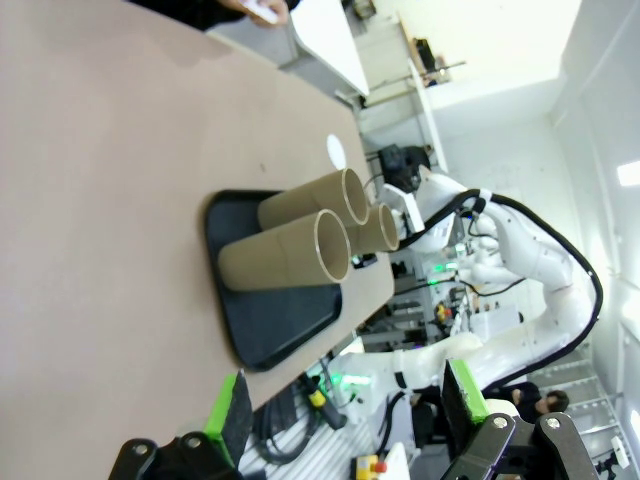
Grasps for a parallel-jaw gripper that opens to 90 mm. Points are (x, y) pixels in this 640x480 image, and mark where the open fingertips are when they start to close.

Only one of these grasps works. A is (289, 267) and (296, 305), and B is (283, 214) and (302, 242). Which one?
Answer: B

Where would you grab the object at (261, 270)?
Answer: [[298, 214], [308, 291]]

